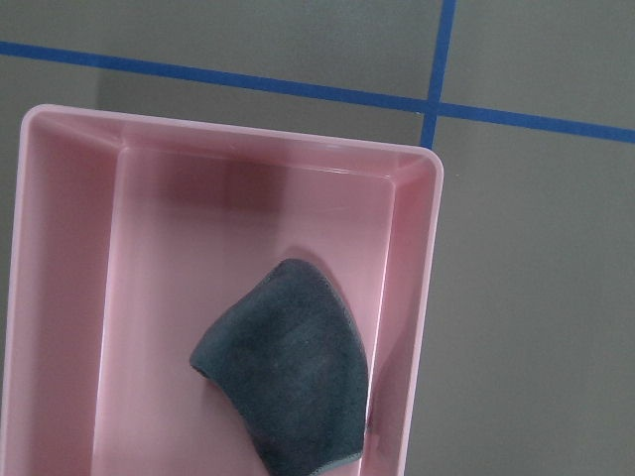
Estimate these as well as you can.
**Is the distance from the camera to pixel 51,156 smaller than the distance from the camera to pixel 160,238? Return a boolean.**
True

**How far does the camera sit from pixel 323,230? Round it.**
14 inches

**Let me know the depth of pixel 451,344. Round it.**
15 inches

**what is distance of pixel 489,258 to the camera
Round it.**
14 inches

**Report the depth value at pixel 110,405. Round it.**
15 inches

**How far does pixel 90,80 lie from the point of view of this shot? Round it.**
14 inches

